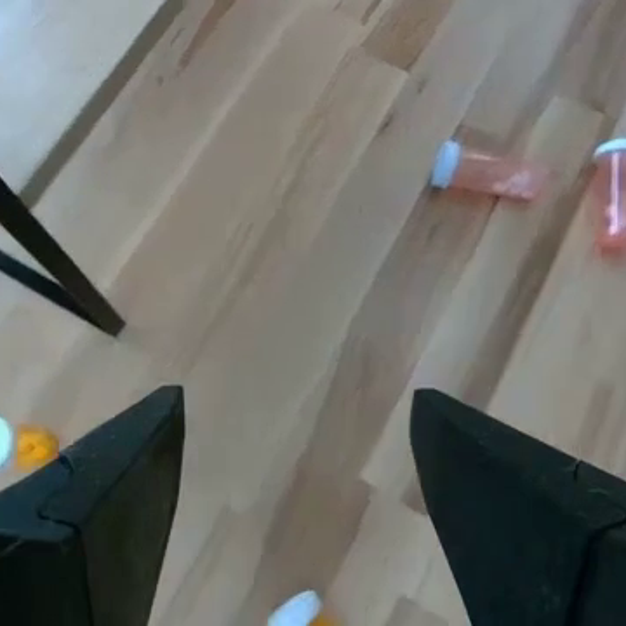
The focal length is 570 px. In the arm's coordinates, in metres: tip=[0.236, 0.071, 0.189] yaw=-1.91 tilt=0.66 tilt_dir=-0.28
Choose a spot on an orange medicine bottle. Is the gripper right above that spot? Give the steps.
Orange medicine bottle: pixel (619, 185)
Where the gripper would land: (294, 470)
Gap right in the image ≈ 0.195 m
Gap up in the image ≈ 0.161 m
Image right, in the arm's axes = (cos(yaw), sin(yaw)) = (cos(-1.91), sin(-1.91)) = (-0.333, -0.943)
Image up, in the arm's axes = (-sin(yaw), cos(yaw)) = (0.943, -0.333)
Move = gap right × image right + gap up × image up = 0.195 × (-0.333, -0.943) + 0.161 × (0.943, -0.333) = (0.087, -0.237) m
Goal = tip + move = (0.236, 0.071) + (0.087, -0.237) = (0.323, -0.166) m
Length of the move = √(0.087² + (-0.237)²) = 0.252 m
Lined up (within 0.02 m)? 0.252 ≥ 0.02, so no
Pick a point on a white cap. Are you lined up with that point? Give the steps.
White cap: pixel (449, 155)
Where the gripper would land: (294, 470)
Gap right in the image ≈ 0.095 m
Gap up in the image ≈ 0.179 m
Image right, in the arm's axes = (cos(yaw), sin(yaw)) = (cos(-1.91), sin(-1.91)) = (-0.333, -0.943)
Image up, in the arm's axes = (-sin(yaw), cos(yaw)) = (0.943, -0.333)
Move = gap right × image right + gap up × image up = 0.095 × (-0.333, -0.943) + 0.179 × (0.943, -0.333) = (0.137, -0.149) m
Goal = tip + move = (0.236, 0.071) + (0.137, -0.149) = (0.373, -0.078) m
Length of the move = √(0.137² + (-0.149)²) = 0.202 m
Lined up (within 0.02 m)? 0.202 ≥ 0.02, so no
